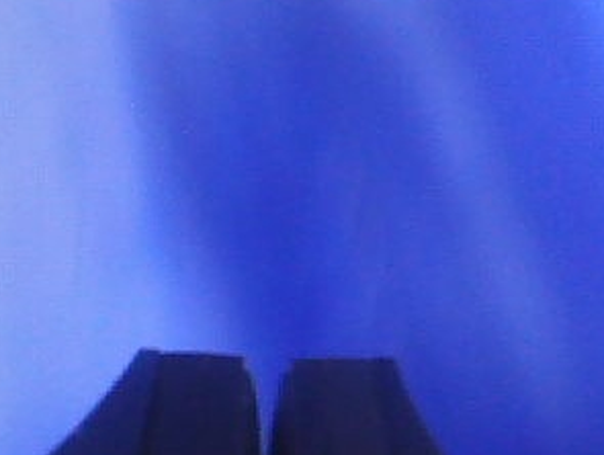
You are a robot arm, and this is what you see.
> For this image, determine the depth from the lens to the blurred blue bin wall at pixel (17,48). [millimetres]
389 millimetres
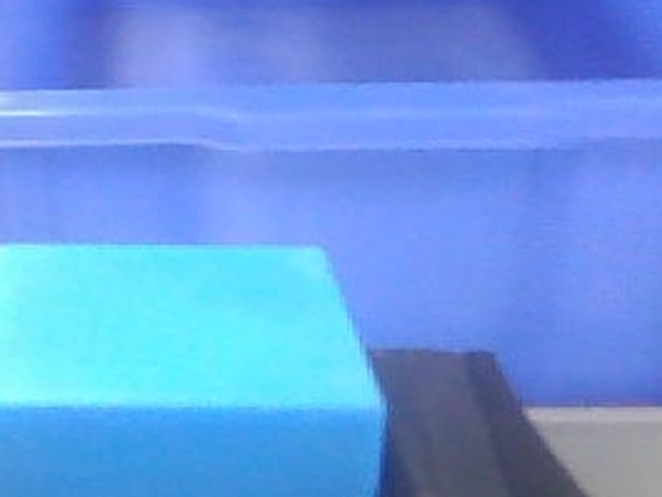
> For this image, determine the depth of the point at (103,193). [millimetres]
464 millimetres
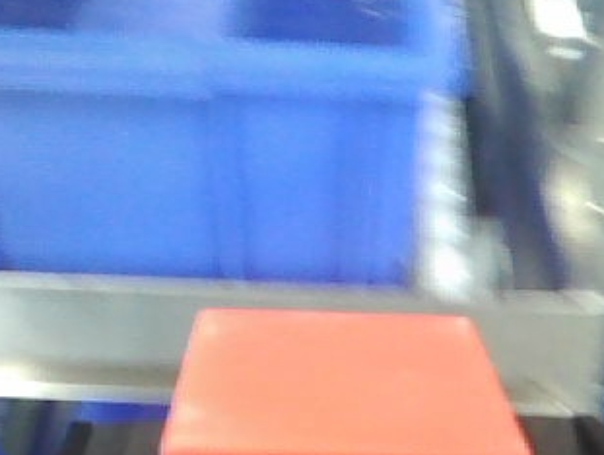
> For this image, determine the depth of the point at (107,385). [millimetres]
596 millimetres
